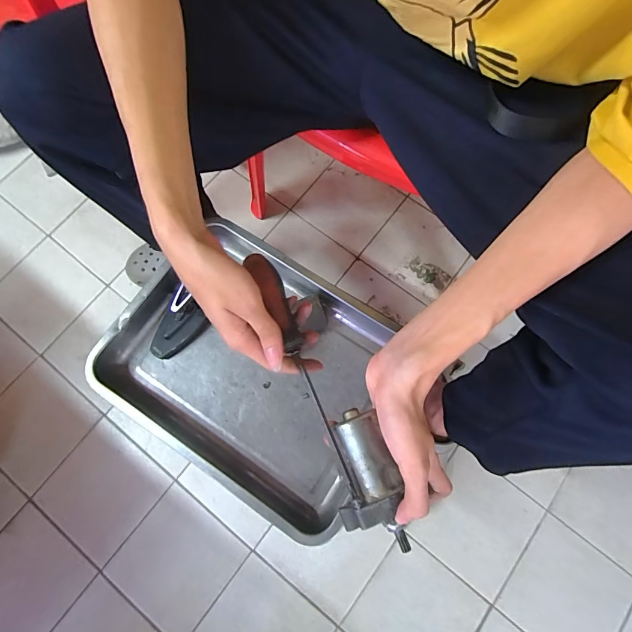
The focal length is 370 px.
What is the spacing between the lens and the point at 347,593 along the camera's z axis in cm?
69.0

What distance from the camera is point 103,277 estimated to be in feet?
2.78

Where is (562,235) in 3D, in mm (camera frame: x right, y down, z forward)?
(172, -56, 257)

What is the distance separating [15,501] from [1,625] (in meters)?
0.21

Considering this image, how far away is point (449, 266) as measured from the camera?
2.785ft

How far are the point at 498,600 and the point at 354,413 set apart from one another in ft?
2.07

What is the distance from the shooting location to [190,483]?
0.73 m

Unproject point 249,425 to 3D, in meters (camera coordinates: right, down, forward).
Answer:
(-0.091, 0.150, 0.509)

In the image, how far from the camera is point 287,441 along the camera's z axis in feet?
1.65

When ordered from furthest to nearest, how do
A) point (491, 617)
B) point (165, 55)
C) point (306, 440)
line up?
point (491, 617), point (306, 440), point (165, 55)

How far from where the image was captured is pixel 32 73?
1.038ft

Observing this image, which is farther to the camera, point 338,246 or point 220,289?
point 338,246

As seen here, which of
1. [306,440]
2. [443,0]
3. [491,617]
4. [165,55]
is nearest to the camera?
[443,0]

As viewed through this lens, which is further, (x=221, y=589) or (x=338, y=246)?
(x=338, y=246)

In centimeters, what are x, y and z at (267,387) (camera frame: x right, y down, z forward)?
(-6.8, 10.1, 52.1)

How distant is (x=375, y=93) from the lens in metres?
0.36

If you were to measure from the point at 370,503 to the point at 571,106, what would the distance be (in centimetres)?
37.1

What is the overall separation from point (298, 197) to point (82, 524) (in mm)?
829

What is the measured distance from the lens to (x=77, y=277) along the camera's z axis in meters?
0.85

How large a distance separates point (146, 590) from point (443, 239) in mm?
942

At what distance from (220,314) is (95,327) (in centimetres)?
67.6

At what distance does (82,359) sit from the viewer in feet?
2.65

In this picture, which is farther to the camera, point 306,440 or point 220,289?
point 306,440
